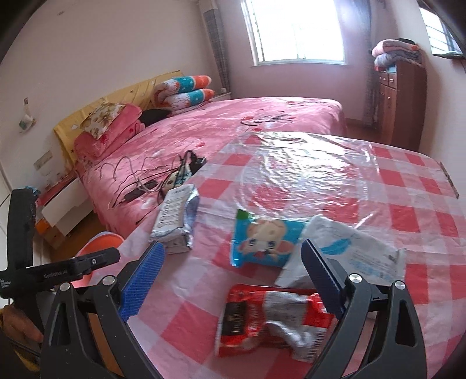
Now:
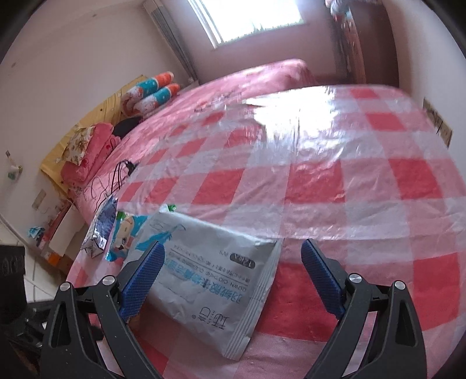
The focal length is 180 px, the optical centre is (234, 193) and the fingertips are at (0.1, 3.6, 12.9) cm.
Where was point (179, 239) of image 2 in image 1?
[357, 245]
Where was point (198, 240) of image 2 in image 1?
[369, 246]
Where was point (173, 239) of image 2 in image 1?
[353, 245]
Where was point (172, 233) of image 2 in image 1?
[351, 240]
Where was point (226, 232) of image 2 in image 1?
[381, 242]
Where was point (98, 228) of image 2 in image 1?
[187, 221]
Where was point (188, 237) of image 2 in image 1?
[362, 244]
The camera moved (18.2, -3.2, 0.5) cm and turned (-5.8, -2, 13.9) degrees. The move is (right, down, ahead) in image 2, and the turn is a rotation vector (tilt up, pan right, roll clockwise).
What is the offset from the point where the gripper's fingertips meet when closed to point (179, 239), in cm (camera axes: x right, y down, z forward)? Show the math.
Match in image 1: (357, 245)
Lens distortion: too large to triangulate
Estimated depth ≈ 13.9 cm
Right of the camera ≈ -4.6 cm
Down from the camera ≈ 3.8 cm
From the fingertips = (right, down, depth) − fingertips = (-4.6, 3.8, 13.9) − (0.1, 3.6, 12.9) = (-4.7, 0.2, 1.0) cm
Between the fingers? maybe
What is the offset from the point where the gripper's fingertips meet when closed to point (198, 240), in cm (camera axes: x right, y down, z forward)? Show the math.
Match in image 1: (369, 246)
Lens distortion: too large to triangulate
Estimated depth ≈ 13.5 cm
Right of the camera ≈ -2.9 cm
Down from the camera ≈ 3.7 cm
From the fingertips = (right, down, depth) − fingertips = (-2.9, 3.7, 13.5) − (0.1, 3.6, 12.9) = (-3.0, 0.1, 0.6) cm
Between the fingers? maybe
